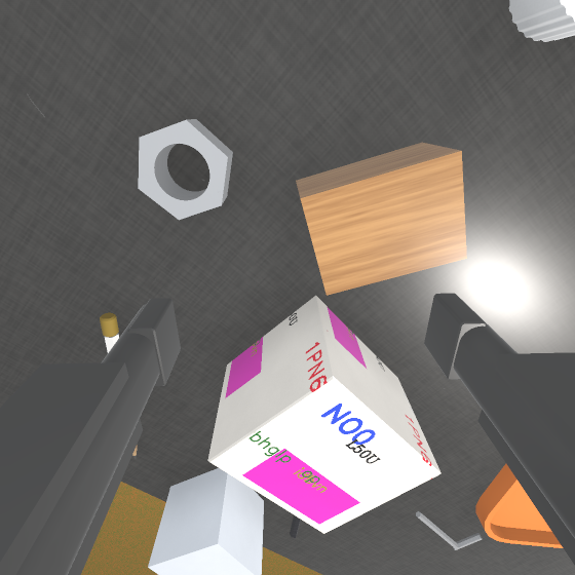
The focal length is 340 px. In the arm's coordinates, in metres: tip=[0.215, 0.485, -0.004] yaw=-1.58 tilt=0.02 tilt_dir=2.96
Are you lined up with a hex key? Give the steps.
Hex key: at (446, 537)
Where the gripper would land: (296, 260)
Gap right in the picture ≈ 0.146 m
Gap up in the picture ≈ -0.289 m
Picture right, in the arm's axes = (cos(yaw), sin(yaw)) = (cos(-1.58), sin(-1.58)) = (-0.009, -1.000)
Picture up, in the arm's axes = (-sin(yaw), cos(yaw)) = (1.000, -0.009)
Move = gap right × picture right + gap up × picture up = 0.146 × (-0.009, -1.000) + (-0.289) × (1.000, -0.009) = (-0.290, -0.143) m
Goal = tip + move = (0.215, 0.485) + (-0.290, -0.143) = (-0.075, 0.342) m
Length of the move = √((-0.290)² + (-0.143)²) = 0.323 m
Lined up (within 0.02 m)? 0.323 ≥ 0.02, so no
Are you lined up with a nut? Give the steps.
Nut: at (162, 180)
Where the gripper would land: (296, 260)
Gap right in the picture ≈ -0.064 m
Gap up in the picture ≈ 0.047 m
Picture right, in the arm's axes = (cos(yaw), sin(yaw)) = (cos(-1.58), sin(-1.58)) = (-0.009, -1.000)
Picture up, in the arm's axes = (-sin(yaw), cos(yaw)) = (1.000, -0.009)
Move = gap right × picture right + gap up × picture up = -0.064 × (-0.009, -1.000) + 0.047 × (1.000, -0.009) = (0.048, 0.064) m
Goal = tip + move = (0.215, 0.485) + (0.048, 0.064) = (0.263, 0.549) m
Length of the move = √(0.048² + 0.064²) = 0.080 m
Lined up (within 0.02 m)? 0.080 ≥ 0.02, so no
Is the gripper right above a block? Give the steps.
Block: at (386, 216)
Where the gripper would land: (296, 260)
Gap right in the picture ≈ 0.036 m
Gap up in the picture ≈ 0.037 m
Picture right, in the arm's axes = (cos(yaw), sin(yaw)) = (cos(-1.58), sin(-1.58)) = (-0.009, -1.000)
Picture up, in the arm's axes = (-sin(yaw), cos(yaw)) = (1.000, -0.009)
Move = gap right × picture right + gap up × picture up = 0.036 × (-0.009, -1.000) + 0.037 × (1.000, -0.009) = (0.037, -0.036) m
Goal = tip + move = (0.215, 0.485) + (0.037, -0.036) = (0.252, 0.449) m
Length of the move = √(0.037² + (-0.036)²) = 0.052 m
Lined up (within 0.02 m)? 0.052 ≥ 0.02, so no
